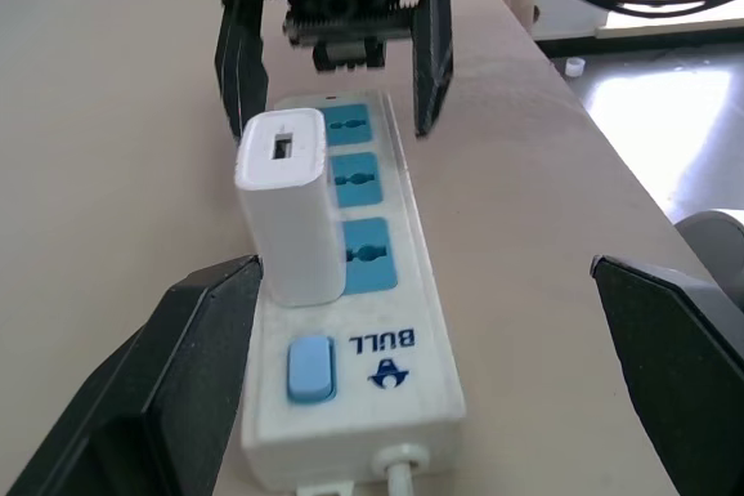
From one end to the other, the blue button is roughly 0.019 m.
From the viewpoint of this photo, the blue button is 0.136 m away.
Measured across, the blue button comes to 0.013 m.
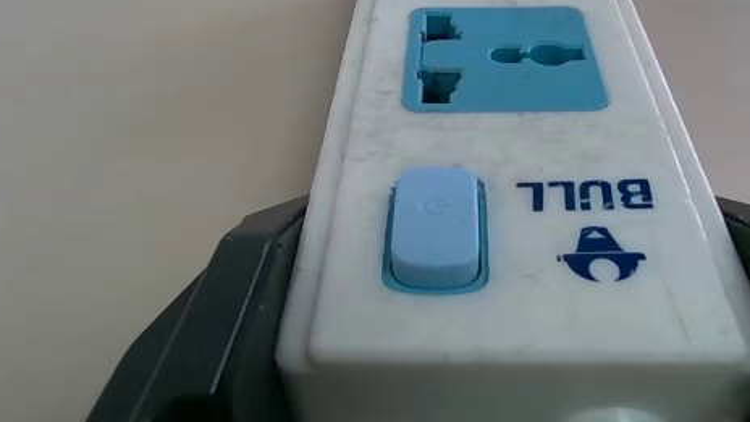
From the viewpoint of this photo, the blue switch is 0.077 m away.
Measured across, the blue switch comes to 0.012 m.
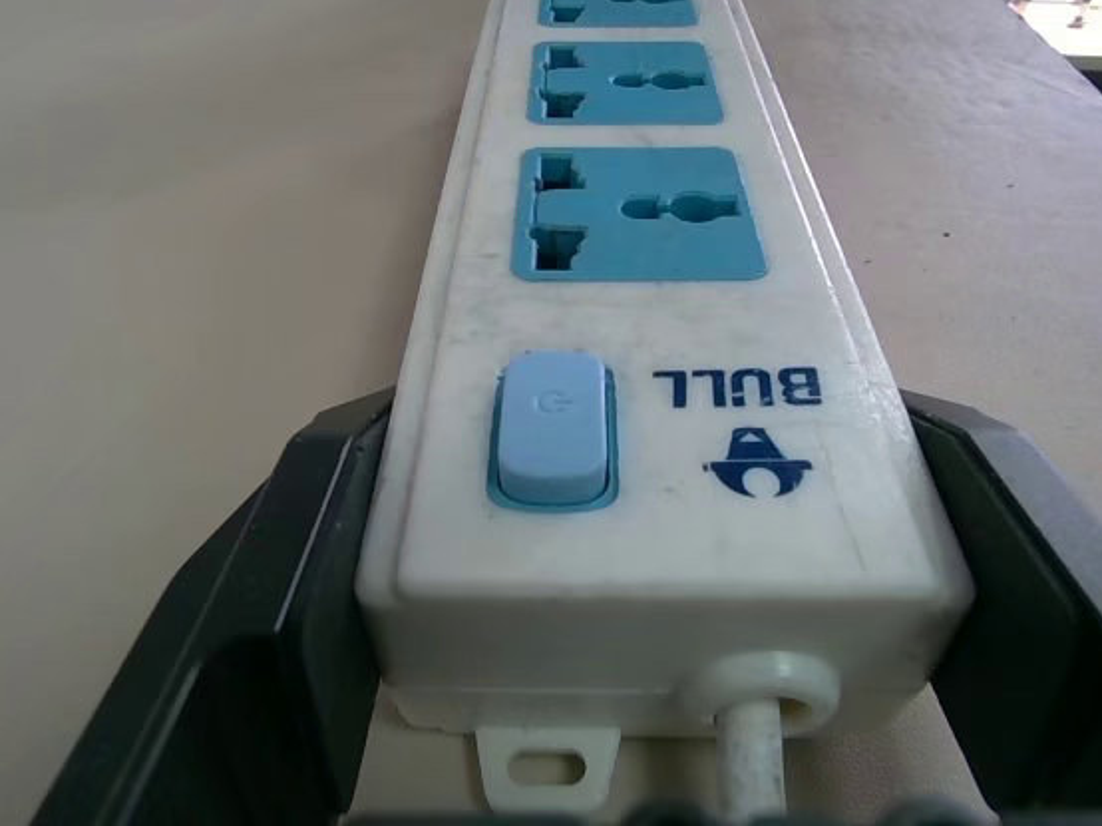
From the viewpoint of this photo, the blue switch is 0.078 m away.
